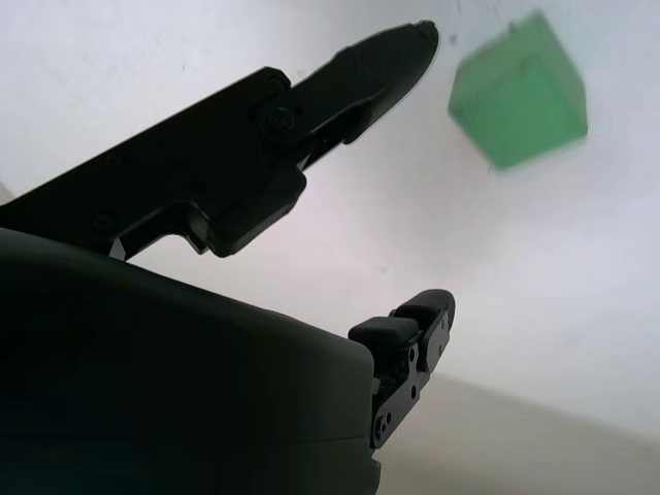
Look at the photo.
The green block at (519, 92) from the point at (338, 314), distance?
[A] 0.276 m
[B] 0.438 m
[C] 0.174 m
B
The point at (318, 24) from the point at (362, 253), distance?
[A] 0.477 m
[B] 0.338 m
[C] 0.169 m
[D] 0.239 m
D
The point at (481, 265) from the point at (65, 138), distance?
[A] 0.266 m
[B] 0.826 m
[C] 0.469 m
C
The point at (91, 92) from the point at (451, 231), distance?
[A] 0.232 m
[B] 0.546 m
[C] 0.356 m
C
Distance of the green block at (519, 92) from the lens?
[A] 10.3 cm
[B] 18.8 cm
B
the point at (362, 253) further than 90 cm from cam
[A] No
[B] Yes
A
